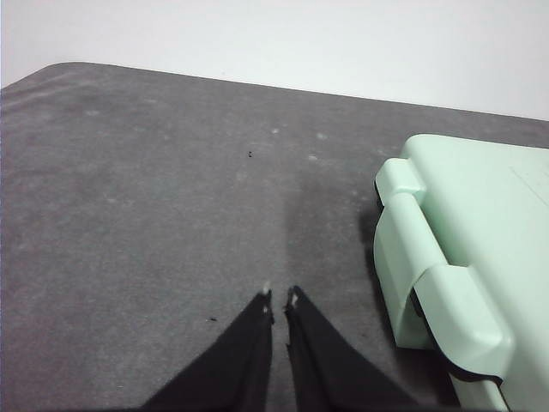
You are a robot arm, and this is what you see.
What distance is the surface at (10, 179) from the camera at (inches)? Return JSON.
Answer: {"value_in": 14.2}
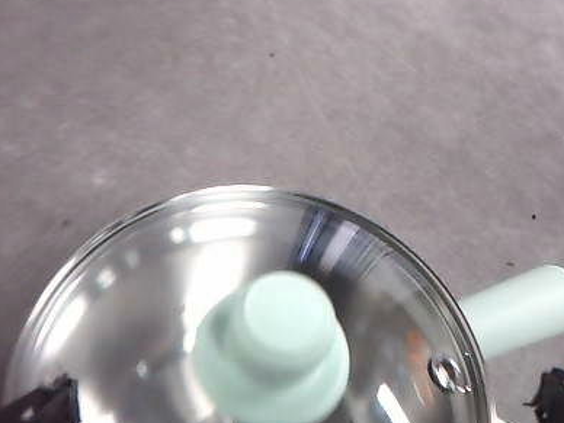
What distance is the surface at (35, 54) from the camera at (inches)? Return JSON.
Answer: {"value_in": 19.7}
